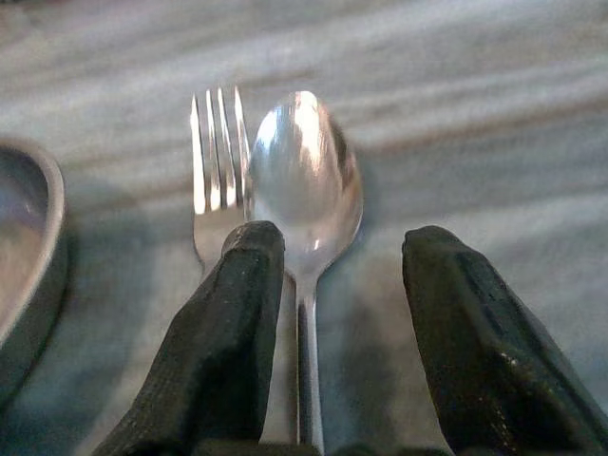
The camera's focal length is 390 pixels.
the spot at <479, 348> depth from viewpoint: 6 cm.
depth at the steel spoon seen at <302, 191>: 13 cm.
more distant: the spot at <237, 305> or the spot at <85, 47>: The spot at <85, 47>.
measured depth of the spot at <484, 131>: 14 cm.
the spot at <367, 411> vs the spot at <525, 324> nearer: The spot at <525, 324>.
